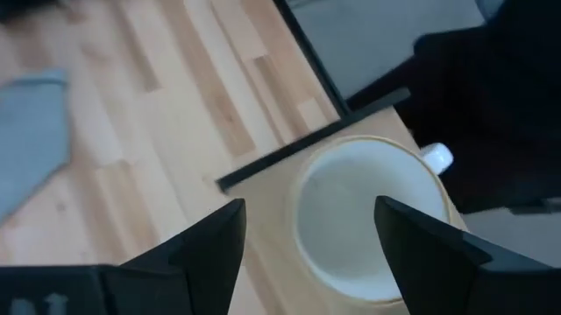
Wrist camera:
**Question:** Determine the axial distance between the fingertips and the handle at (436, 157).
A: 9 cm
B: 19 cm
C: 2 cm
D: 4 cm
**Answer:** A

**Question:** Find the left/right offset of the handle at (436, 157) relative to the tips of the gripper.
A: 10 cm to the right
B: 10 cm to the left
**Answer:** A

